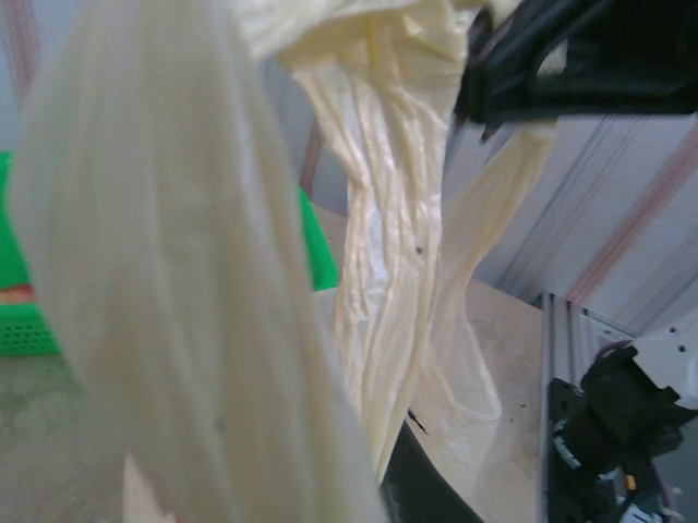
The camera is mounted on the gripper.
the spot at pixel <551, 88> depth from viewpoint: 9 cm
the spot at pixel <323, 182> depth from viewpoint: 80 cm
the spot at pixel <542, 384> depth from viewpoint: 56 cm
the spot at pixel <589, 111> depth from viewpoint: 10 cm
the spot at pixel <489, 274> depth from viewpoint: 76 cm
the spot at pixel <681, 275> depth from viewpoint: 64 cm
